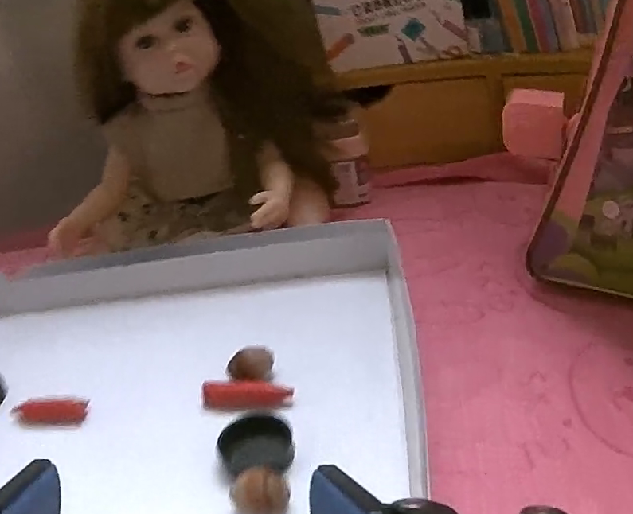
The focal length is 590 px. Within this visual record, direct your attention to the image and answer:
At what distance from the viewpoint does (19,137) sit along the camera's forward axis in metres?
0.491

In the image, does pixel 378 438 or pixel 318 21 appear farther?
pixel 318 21

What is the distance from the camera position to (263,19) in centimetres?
38.8

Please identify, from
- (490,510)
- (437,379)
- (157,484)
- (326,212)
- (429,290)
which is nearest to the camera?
(490,510)

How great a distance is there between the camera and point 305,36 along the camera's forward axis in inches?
16.56

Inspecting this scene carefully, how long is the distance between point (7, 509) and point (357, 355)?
229 millimetres

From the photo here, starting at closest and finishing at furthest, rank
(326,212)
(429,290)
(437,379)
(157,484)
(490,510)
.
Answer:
(490,510) → (157,484) → (437,379) → (429,290) → (326,212)

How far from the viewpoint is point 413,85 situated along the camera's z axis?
459 millimetres

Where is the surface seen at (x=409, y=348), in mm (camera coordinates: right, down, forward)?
(41, 39, 255)

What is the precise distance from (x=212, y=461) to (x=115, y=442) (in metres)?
0.054

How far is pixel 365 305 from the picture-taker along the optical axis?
0.340 metres

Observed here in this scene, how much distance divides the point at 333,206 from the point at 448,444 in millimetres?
241

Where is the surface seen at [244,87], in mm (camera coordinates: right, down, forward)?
(-46, -118, 398)

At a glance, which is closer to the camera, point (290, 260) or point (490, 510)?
point (490, 510)

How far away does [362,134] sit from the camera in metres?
0.441

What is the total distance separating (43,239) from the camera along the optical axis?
1.640 feet

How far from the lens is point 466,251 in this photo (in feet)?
1.245

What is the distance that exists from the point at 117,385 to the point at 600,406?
253 millimetres

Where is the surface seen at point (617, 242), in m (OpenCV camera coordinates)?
(0.167, -0.013, 0.298)

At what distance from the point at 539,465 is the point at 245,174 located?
0.274 m

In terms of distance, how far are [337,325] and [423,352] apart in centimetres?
5.1

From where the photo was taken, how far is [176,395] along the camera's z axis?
11.67 inches

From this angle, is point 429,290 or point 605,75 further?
point 429,290
